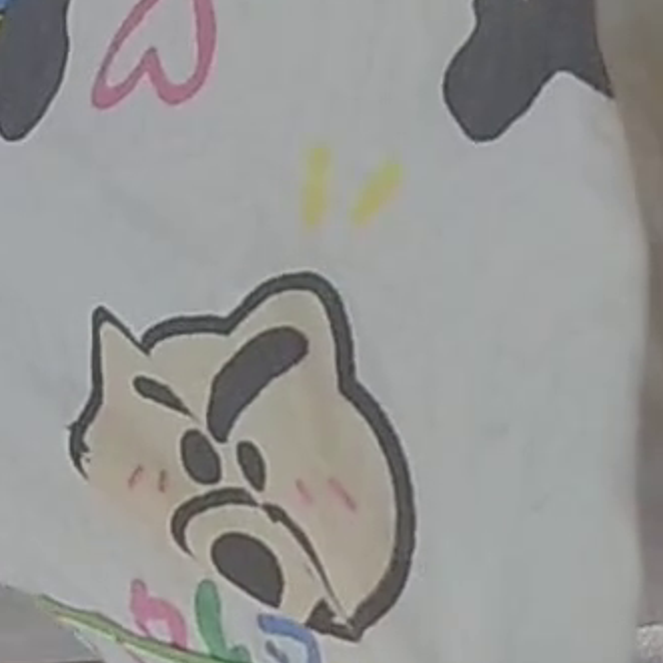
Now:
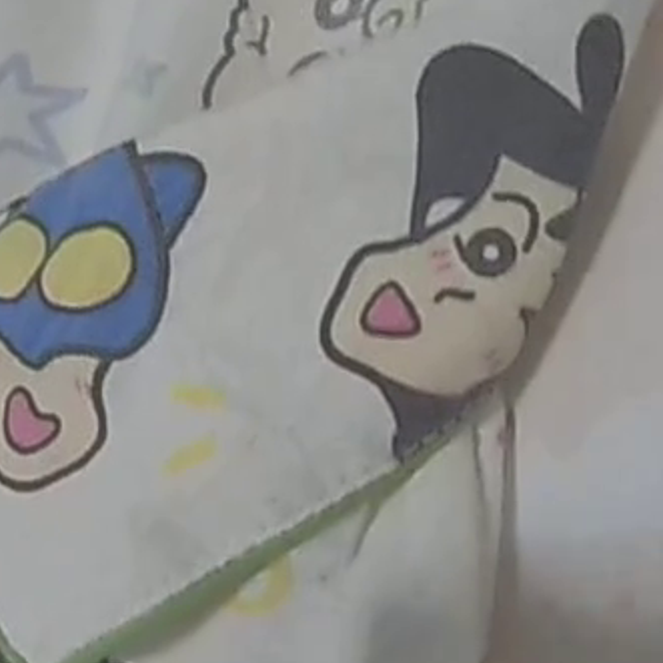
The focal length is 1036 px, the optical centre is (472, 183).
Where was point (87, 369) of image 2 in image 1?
out of view
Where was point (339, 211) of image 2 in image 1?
out of view
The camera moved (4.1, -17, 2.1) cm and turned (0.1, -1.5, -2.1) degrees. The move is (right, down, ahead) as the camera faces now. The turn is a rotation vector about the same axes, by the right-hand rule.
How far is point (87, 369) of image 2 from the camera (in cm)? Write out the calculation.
Match in image 1: out of view, so can't triangulate
Depth by eye ≈ 13.6 cm
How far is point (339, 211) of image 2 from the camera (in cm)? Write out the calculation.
Match in image 1: out of view, so can't triangulate
Depth by eye ≈ 12.8 cm
